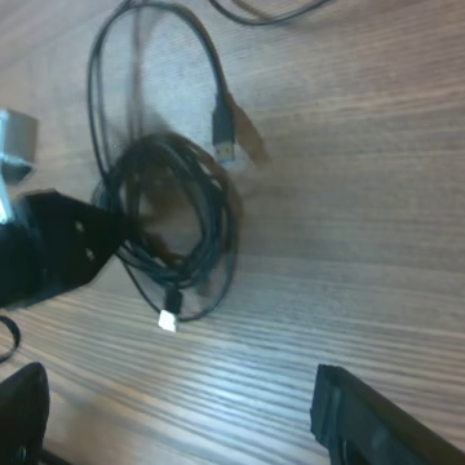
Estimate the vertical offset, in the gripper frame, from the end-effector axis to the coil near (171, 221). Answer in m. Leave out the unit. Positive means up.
-0.058
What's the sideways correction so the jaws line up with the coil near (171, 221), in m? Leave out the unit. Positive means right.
-0.014
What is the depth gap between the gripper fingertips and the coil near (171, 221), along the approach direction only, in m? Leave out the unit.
0.229
